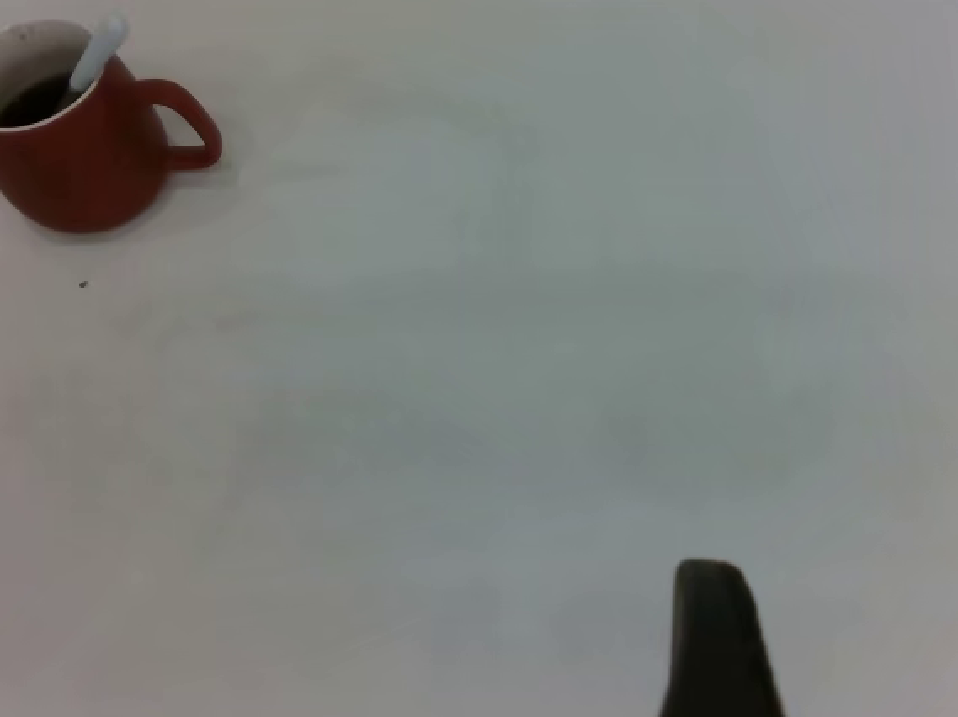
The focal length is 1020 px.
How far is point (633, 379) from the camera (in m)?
0.538
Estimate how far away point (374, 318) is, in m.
0.559
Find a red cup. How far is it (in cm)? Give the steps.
Location: (85, 155)
Edge pixels: (111, 19), (111, 228)
Span in pixels = 228 - 19 = 209 px
Physical span ~ 11.6 cm
Distance = focal length * physical span / span in pixels = 1020 * 11.6 / 209 = 56.6 cm
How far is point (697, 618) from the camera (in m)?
0.111
